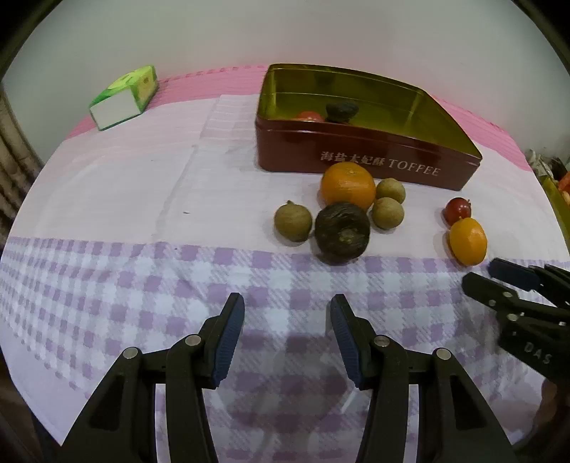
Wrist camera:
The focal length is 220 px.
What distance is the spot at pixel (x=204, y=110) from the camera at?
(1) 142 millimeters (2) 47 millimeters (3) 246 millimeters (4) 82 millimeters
(3) 246 millimeters
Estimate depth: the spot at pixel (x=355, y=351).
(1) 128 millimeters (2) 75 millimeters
(2) 75 millimeters
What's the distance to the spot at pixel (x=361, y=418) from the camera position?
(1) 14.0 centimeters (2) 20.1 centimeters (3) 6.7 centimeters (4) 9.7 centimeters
(4) 9.7 centimeters
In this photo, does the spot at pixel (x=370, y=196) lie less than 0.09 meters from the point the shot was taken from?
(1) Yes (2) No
(2) No
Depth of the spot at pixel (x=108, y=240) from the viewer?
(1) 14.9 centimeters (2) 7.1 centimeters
(1) 14.9 centimeters
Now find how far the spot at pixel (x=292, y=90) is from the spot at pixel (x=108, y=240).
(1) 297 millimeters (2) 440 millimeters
(1) 297 millimeters
